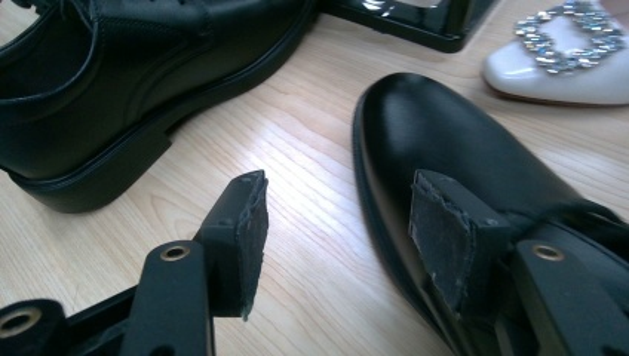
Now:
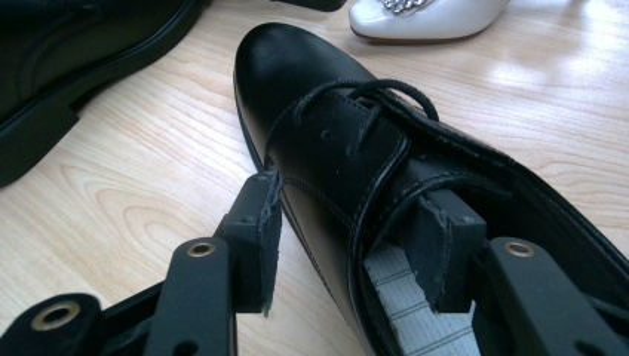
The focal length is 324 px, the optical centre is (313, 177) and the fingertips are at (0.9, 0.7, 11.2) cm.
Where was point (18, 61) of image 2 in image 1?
[131, 89]
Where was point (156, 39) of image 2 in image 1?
[257, 67]
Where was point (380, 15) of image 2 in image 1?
[528, 72]
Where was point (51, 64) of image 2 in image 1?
[158, 91]
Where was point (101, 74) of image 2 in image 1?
[199, 101]
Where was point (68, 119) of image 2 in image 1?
[162, 145]
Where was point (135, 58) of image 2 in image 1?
[234, 85]
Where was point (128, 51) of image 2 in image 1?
[228, 78]
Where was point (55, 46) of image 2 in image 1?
[165, 74]
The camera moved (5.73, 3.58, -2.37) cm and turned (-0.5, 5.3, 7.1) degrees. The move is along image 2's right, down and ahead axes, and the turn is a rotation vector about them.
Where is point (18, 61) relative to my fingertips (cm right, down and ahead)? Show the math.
Match in image 1: (131, 89)
Lens distortion: small
With the camera's turn undone = (131, 89) rotated by (0.5, -5.3, -7.1) degrees = (78, 107)
Parallax in x = 78 - 18 = 60 px
Pixels from centre = 78 - 313 = -235 px
Depth = (focal length × move right - pixels from centre × move ahead) / parallax = (324 × 5.73 - (-235) × (-2.37)) / 60 = (1856.52 - 556.95) / 60 = 1299.57 / 60 = 21.7 cm
Right of the camera ≈ -20.0 cm
Down from the camera ≈ -7.9 cm
Offset = (right, down, depth) - fingertips = (-20.0, -7.9, 21.7) - (0.9, 0.7, 11.2) = (-20.9, -8.6, 10.5) cm
Would the fingertips close on that exact spot? no
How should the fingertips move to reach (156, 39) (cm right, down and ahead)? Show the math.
Match in image 1: (257, 67)
Lens distortion: small
With the camera's turn undone = (257, 67) rotated by (0.5, -5.3, -7.1) degrees = (212, 71)
Parallax in x = 212 - 156 = 56 px
Pixels from centre = 212 - 313 = -101 px
Depth = (focal length × move right - pixels from centre × move ahead) / parallax = (324 × 5.73 - (-101) × (-2.37)) / 56 = (1856.52 - 239.37) / 56 = 1617.15 / 56 = 28.9 cm
Right of the camera ≈ -14.2 cm
Down from the camera ≈ -12.5 cm
Offset = (right, down, depth) - fingertips = (-14.2, -12.5, 28.9) - (0.9, 0.7, 11.2) = (-15.1, -13.2, 17.7) cm
Would the fingertips close on that exact spot? no
